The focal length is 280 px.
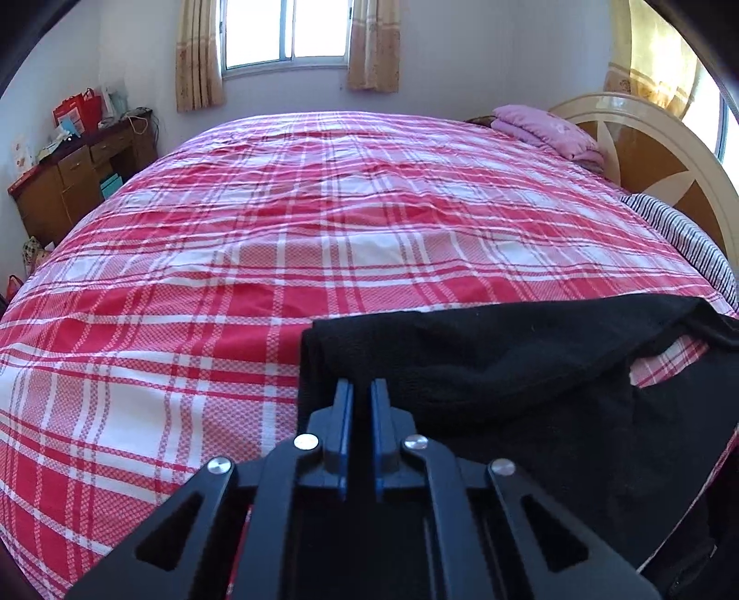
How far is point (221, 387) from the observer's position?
13.9 centimetres

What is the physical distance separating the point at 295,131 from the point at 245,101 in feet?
5.084

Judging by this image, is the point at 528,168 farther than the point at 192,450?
Yes

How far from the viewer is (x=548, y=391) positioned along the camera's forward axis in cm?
12.8

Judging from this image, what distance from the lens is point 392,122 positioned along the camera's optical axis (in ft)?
2.824

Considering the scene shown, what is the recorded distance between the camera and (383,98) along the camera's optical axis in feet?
5.441

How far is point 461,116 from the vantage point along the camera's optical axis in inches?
69.80

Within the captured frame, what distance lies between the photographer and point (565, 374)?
0.130 meters

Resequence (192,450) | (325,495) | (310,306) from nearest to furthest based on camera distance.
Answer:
(325,495) < (192,450) < (310,306)

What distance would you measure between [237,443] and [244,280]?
125 mm

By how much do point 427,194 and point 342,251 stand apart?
18.5 centimetres

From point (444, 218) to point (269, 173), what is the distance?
274 millimetres

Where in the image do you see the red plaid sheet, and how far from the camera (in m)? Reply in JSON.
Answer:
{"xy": [323, 230], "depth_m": 0.261}

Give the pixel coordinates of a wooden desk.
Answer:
(78, 175)

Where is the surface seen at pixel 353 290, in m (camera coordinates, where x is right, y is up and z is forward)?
(-0.005, 0.018, 0.206)

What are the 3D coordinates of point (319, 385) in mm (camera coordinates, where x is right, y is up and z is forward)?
(-19, -33, 128)

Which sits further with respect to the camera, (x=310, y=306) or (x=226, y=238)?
(x=226, y=238)

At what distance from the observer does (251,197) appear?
1.039 feet

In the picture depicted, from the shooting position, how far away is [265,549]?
0.039 m
